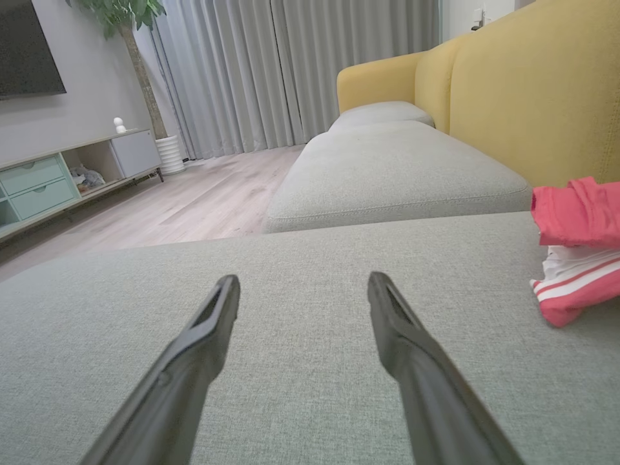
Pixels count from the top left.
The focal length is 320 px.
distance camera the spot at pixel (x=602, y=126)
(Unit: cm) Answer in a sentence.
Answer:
Along the camera's viewing axis, the spot at pixel (x=602, y=126) is 48.7 cm out.
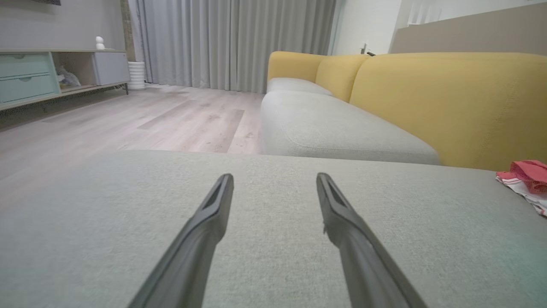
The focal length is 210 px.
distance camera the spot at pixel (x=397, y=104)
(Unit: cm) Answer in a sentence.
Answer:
Along the camera's viewing axis, the spot at pixel (x=397, y=104) is 102.3 cm out.
